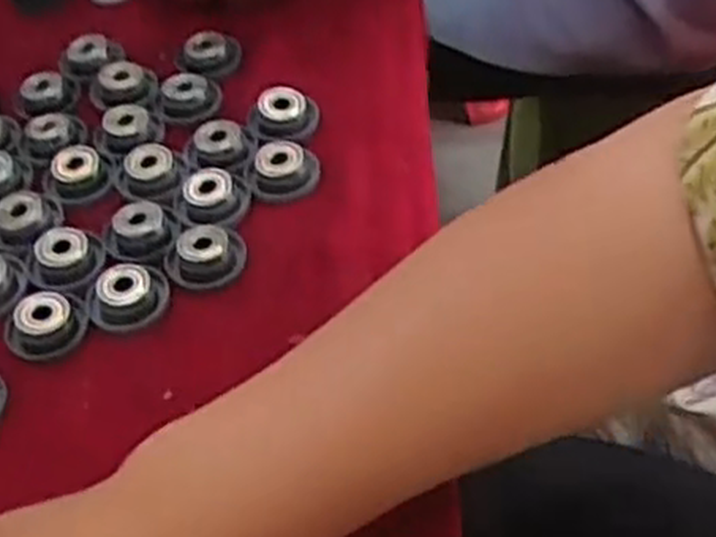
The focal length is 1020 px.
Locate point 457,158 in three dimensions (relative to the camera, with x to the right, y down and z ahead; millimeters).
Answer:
(154, -170, 1575)

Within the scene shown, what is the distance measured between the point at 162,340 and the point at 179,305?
0.057ft

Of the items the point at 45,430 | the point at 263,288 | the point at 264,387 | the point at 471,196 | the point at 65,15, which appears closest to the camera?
the point at 264,387

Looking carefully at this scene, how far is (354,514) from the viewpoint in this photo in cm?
29.6

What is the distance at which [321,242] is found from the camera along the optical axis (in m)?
0.439

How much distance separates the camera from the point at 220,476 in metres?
0.288

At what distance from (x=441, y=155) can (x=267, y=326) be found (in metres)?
1.190

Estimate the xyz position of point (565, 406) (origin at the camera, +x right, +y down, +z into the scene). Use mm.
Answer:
(65, 43, 320)

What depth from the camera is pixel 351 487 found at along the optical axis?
0.292 meters

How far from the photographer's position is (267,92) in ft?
1.574

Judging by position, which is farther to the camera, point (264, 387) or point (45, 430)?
point (45, 430)

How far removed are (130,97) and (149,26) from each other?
0.065 meters

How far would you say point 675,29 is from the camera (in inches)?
31.36

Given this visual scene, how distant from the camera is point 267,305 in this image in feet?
1.377

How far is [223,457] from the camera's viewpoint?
291 millimetres

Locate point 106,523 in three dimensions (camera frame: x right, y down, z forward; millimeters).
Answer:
(-70, 71, 283)

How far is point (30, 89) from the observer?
1.660 ft

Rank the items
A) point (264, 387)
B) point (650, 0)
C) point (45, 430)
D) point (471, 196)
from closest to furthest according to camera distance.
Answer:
point (264, 387), point (45, 430), point (650, 0), point (471, 196)

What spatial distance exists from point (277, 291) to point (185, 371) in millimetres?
53

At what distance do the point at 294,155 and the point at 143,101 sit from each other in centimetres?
9.7

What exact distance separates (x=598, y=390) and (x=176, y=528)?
136mm

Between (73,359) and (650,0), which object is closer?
(73,359)

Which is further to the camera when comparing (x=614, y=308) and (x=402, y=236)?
(x=402, y=236)
